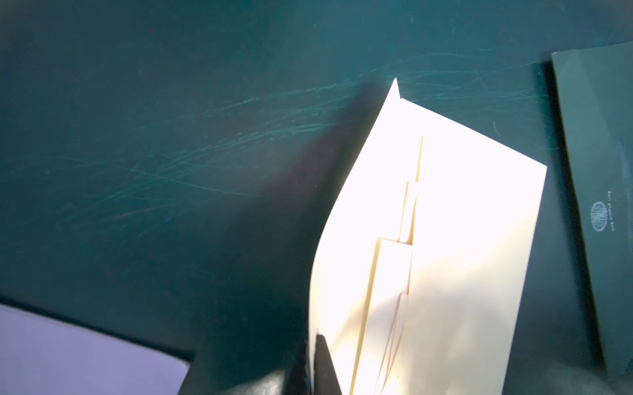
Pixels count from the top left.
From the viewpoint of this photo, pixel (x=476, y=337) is 5.2in away.
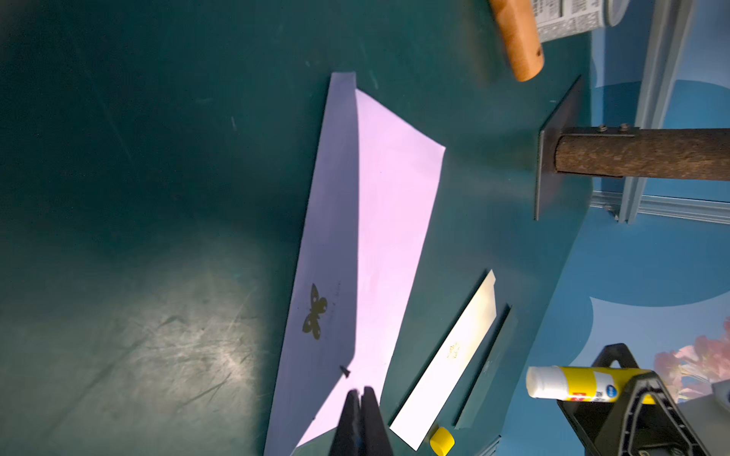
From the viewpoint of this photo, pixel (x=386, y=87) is 6.0in away.
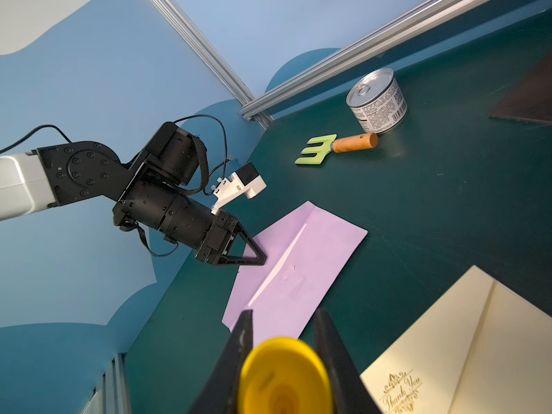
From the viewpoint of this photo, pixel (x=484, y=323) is 7.2in away.
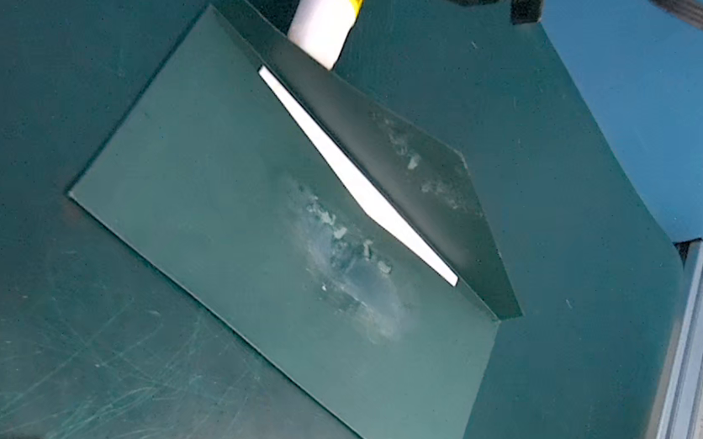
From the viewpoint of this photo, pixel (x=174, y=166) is 8.7in away.
